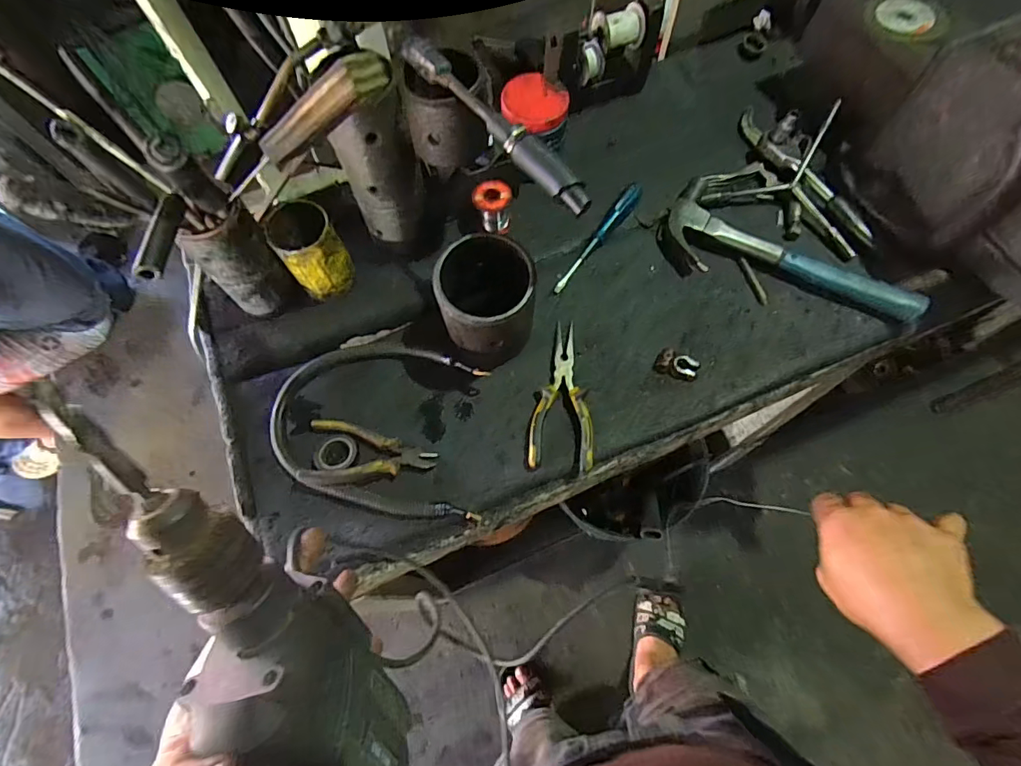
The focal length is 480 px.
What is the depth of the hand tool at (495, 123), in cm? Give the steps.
Edge pixels: (403, 42), (589, 207)
True size parallel to the image plane ≈ 23.4 cm
Size in pixels = √((589 − 403)² + (207 − 42)²) = 249 px
Distance from the camera = focal length × true size / size in pixels = 480 × 23.4 / 249 = 45.1 cm
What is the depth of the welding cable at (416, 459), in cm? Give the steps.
Edge pixels: (290, 376), (487, 376)
True size parallel to the image plane ≈ 24.3 cm
Size in pixels = 487 − 290 = 197 px
Distance from the camera = focal length × true size / size in pixels = 480 × 24.3 / 197 = 59.2 cm
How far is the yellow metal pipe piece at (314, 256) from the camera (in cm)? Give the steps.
Edge pixels: (283, 202), (336, 295)
True size parallel to the image plane ≈ 13.7 cm
Size in pixels = √((336 − 283)² + (295 − 202)²) = 107 px
Distance from the camera = focal length × true size / size in pixels = 480 × 13.7 / 107 = 61.5 cm
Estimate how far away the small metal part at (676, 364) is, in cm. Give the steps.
Edge pixels: (655, 358), (698, 374)
True size parallel to the image plane ≈ 5.7 cm
Size in pixels = √((698 − 655)² + (374 − 358)²) = 46 px
Distance from the camera = focal length × true size / size in pixels = 480 × 5.7 / 46 = 59.5 cm
